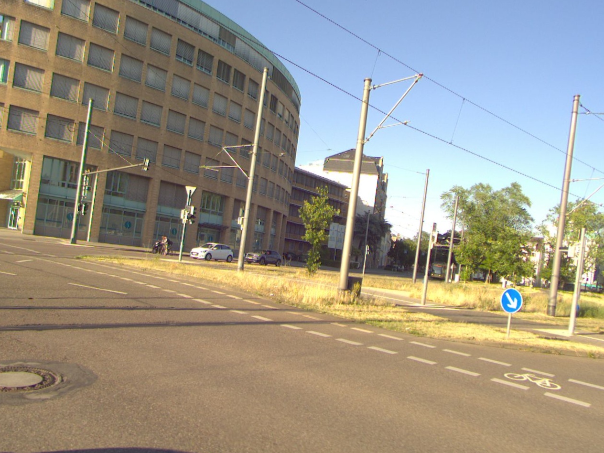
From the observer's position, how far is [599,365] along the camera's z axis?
1062cm

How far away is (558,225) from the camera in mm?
25953

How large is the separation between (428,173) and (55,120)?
35.6 m

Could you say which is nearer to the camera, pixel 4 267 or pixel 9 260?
pixel 4 267

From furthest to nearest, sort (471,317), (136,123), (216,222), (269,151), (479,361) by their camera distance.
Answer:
(269,151) → (216,222) → (136,123) → (471,317) → (479,361)

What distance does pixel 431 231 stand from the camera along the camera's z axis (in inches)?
784

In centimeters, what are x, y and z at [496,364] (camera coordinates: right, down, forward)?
(347, 239, 862)

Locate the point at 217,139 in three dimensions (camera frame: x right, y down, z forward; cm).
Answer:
(-959, -945, 5313)

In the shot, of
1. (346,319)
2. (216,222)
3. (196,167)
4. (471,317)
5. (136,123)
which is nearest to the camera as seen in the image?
(346,319)

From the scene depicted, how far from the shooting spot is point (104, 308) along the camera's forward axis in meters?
8.61

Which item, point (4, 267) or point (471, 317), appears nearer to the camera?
point (4, 267)

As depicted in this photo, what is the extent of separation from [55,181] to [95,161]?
3.89 metres

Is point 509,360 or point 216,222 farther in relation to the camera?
point 216,222

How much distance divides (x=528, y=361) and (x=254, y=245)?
54.6m

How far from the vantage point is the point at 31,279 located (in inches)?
414

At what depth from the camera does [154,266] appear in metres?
19.4

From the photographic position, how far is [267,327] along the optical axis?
30.1 ft

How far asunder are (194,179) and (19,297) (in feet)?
141

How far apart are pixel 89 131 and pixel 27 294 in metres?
33.0

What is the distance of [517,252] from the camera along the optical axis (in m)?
30.2

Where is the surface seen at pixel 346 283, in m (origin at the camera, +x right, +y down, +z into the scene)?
(1.47, 1.82, 15.71)

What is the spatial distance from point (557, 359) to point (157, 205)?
42.7 meters

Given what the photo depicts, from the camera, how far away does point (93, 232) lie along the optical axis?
42640mm
